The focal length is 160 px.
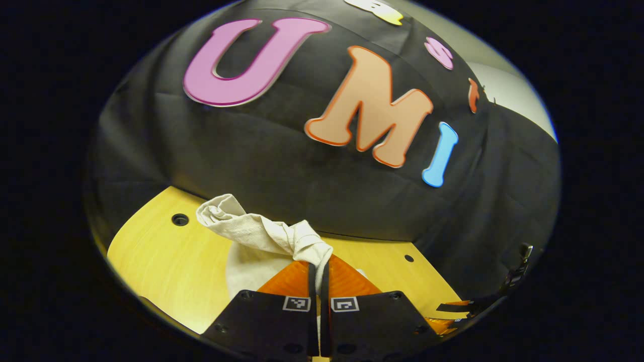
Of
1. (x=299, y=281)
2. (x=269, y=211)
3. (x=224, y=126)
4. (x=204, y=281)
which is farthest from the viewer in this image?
(x=269, y=211)

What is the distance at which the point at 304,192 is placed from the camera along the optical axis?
0.370m

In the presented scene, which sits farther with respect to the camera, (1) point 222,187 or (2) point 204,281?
(1) point 222,187

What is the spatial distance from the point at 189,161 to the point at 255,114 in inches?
8.38

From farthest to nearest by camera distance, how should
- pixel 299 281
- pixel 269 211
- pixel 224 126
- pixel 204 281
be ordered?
pixel 269 211
pixel 224 126
pixel 204 281
pixel 299 281

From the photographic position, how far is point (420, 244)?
2.154ft

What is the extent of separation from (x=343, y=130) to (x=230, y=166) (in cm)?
25.6

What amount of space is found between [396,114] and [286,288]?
0.381 metres

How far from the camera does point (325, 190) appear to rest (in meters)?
0.376

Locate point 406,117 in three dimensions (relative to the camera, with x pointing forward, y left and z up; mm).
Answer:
(306, -196, 175)

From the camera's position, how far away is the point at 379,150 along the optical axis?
338 mm

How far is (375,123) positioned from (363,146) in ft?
0.204

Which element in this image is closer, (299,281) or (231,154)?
(299,281)

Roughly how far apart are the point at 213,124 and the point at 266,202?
0.239 m

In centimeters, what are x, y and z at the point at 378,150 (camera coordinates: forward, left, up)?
(33.8, -12.7, 8.5)

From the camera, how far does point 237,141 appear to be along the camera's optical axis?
0.283 m

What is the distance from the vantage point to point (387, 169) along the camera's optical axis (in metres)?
0.378

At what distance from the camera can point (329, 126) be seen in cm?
29.1

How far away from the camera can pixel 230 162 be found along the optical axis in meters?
0.305

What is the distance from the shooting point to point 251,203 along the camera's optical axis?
0.368 meters

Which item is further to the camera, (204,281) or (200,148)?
(200,148)

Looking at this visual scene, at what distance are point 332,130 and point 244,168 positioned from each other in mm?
206

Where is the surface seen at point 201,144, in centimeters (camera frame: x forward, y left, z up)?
(27.2, 26.4, 10.0)
